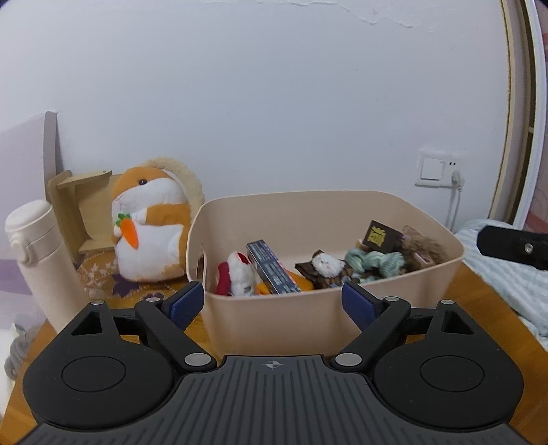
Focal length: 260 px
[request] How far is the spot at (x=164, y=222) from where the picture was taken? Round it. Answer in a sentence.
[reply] From the lens, the spot at (x=164, y=222) is about 0.31 metres away.
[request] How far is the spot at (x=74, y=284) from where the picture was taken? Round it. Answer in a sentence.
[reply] From the lens, the spot at (x=74, y=284) is about 0.21 metres away.
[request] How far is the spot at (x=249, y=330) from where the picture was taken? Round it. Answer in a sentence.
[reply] From the lens, the spot at (x=249, y=330) is about 0.19 metres away.
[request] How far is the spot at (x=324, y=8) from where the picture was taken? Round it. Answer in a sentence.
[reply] From the lens, the spot at (x=324, y=8) is about 0.34 metres away.
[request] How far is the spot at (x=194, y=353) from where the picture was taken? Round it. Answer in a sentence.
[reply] From the lens, the spot at (x=194, y=353) is about 0.06 metres away.
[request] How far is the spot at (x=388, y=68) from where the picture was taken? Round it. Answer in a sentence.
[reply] From the lens, the spot at (x=388, y=68) is about 0.41 metres away.
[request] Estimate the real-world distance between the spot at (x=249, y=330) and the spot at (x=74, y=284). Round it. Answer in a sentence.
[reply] The spot at (x=249, y=330) and the spot at (x=74, y=284) are 0.20 metres apart.
